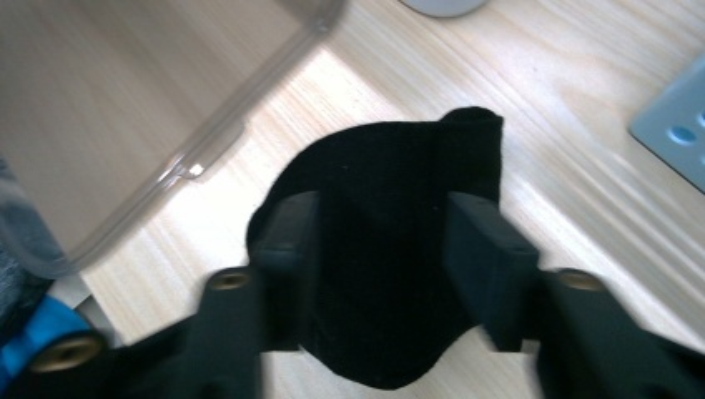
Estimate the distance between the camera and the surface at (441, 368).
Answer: around 156 mm
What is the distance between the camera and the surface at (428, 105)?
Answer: around 177 mm
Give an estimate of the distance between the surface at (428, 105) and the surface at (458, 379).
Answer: around 126 mm
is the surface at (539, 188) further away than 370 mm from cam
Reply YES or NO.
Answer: NO
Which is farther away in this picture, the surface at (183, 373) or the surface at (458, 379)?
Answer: the surface at (458, 379)
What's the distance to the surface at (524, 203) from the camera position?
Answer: around 163 mm
